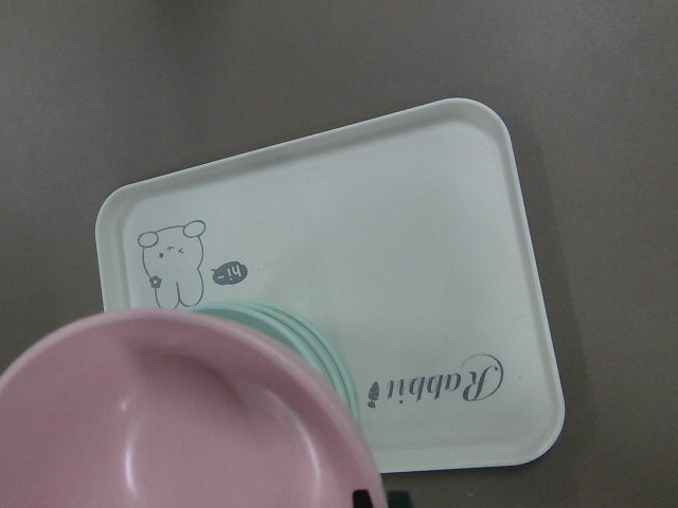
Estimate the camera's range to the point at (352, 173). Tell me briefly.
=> 13 in.
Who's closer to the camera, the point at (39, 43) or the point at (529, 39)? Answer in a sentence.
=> The point at (529, 39) is closest.
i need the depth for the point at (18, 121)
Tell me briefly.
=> 17 in.
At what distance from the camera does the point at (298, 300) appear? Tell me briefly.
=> About 13 in from the camera.
